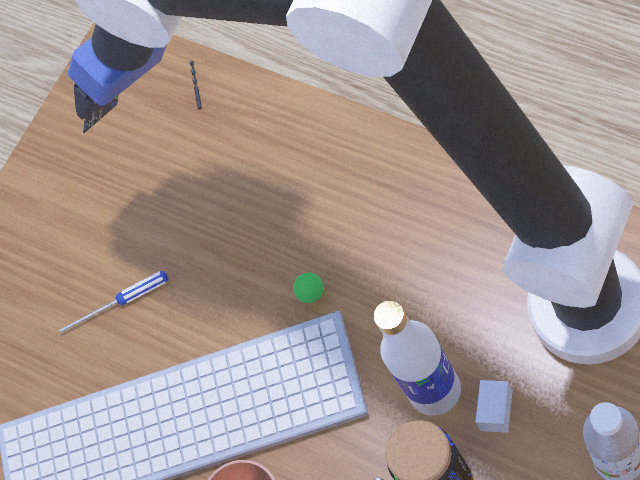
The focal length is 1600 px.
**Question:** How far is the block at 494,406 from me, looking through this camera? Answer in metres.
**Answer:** Around 1.73 m.

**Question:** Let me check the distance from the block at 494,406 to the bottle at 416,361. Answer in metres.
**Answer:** Around 0.14 m.

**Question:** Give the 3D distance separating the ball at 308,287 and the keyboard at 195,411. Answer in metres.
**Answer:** Around 0.19 m.

